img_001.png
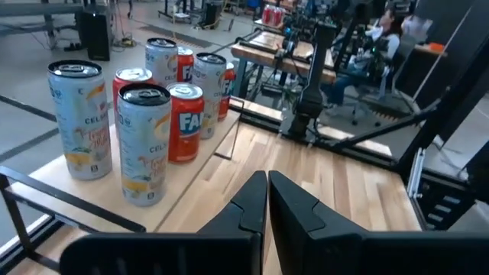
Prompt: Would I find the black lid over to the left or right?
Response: left

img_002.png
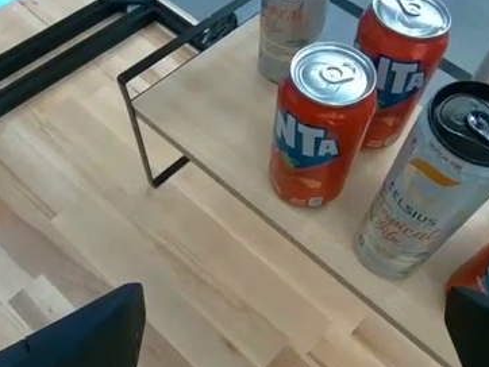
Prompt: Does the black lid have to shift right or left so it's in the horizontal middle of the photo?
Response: left

